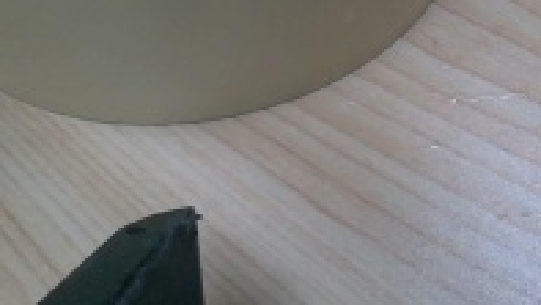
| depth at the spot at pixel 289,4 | 0.107 m. |
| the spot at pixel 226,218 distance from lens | 0.115 m. |
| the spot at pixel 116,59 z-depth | 0.111 m. |
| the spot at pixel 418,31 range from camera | 0.134 m. |
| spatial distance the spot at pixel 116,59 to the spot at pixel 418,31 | 0.065 m. |
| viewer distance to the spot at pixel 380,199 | 0.112 m. |
